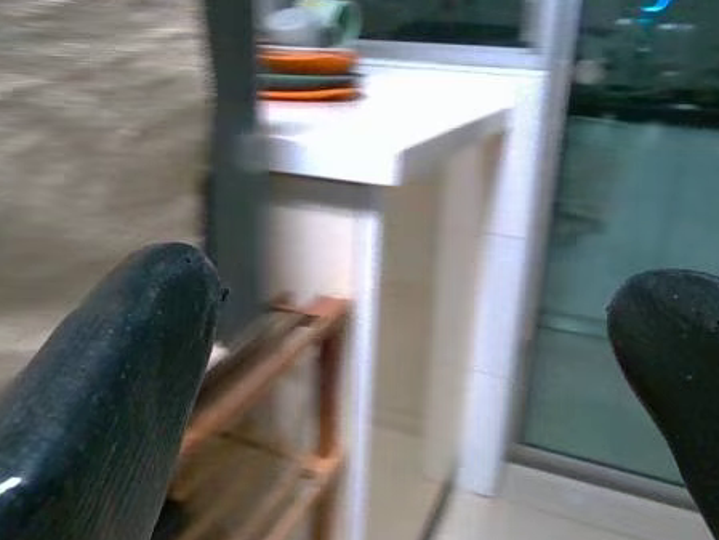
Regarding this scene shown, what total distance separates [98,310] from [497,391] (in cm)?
114.7

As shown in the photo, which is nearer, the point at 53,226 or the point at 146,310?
the point at 146,310

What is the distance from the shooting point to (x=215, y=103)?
0.430m

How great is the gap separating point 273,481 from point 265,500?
2.1cm

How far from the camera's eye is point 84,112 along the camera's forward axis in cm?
32.8

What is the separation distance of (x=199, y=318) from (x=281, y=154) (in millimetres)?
553

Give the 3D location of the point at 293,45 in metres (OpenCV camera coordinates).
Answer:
(-0.091, -0.309, 0.876)

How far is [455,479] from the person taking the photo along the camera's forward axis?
1.245 m

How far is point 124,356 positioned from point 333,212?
0.585 metres

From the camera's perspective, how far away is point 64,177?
1.073 ft

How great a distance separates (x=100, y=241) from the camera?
1.177 ft

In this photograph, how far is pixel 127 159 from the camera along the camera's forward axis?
0.364 m

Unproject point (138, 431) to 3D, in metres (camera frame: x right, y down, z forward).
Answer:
(-0.024, 0.018, 0.072)

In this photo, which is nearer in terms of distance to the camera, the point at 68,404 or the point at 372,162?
the point at 68,404

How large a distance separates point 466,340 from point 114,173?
82.9 cm

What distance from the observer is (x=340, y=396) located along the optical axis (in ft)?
2.289

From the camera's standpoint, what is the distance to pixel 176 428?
0.288 ft

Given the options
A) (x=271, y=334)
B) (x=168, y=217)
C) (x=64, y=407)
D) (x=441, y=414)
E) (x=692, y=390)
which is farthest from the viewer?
(x=441, y=414)

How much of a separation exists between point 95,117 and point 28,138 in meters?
0.041

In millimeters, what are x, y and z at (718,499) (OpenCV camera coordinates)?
(43, 28, 79)

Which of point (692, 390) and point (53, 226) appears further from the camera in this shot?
point (53, 226)

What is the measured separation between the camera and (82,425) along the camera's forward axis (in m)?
0.061

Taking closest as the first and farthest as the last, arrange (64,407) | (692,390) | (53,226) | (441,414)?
(64,407)
(692,390)
(53,226)
(441,414)
